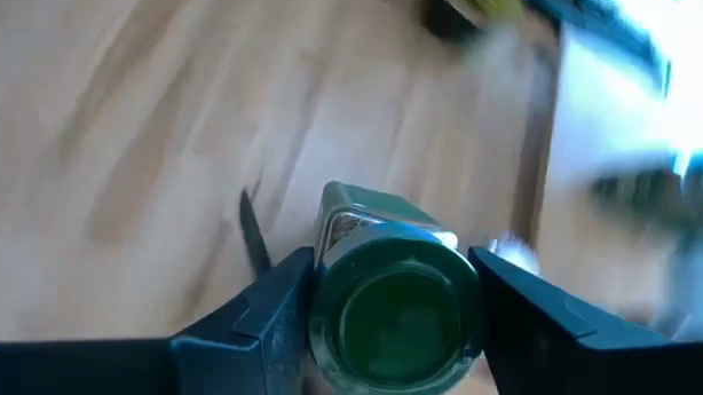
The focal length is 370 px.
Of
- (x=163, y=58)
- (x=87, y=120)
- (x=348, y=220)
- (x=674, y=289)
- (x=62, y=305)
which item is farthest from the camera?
(x=674, y=289)

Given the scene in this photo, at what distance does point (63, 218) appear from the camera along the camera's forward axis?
273 millimetres

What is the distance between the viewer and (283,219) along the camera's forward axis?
0.329m

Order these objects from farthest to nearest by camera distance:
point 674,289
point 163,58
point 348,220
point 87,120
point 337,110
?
point 674,289 → point 337,110 → point 163,58 → point 87,120 → point 348,220

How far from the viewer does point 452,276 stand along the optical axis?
0.086 m

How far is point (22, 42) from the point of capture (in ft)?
0.926

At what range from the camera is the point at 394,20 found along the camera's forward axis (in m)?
0.406

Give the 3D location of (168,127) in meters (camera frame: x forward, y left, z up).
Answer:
(0.308, 0.151, 0.058)

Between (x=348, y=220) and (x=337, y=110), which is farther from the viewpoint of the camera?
(x=337, y=110)

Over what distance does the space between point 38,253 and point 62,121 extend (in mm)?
99

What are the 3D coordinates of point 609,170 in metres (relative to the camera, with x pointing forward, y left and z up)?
(0.422, -0.299, 0.032)

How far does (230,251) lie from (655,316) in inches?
18.20

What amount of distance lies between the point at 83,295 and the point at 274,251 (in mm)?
141

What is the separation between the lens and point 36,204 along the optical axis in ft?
0.880

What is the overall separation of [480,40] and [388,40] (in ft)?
0.376

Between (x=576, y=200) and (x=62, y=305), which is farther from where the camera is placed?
(x=576, y=200)

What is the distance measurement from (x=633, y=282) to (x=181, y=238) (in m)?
0.467

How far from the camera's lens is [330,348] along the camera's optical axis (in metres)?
0.085

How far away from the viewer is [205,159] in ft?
1.030

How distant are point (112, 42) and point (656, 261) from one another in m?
0.599

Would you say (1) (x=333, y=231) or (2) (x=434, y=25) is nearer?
(1) (x=333, y=231)

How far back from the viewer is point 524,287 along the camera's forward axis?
0.250ft

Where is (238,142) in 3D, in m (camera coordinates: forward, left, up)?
(0.326, 0.099, 0.048)
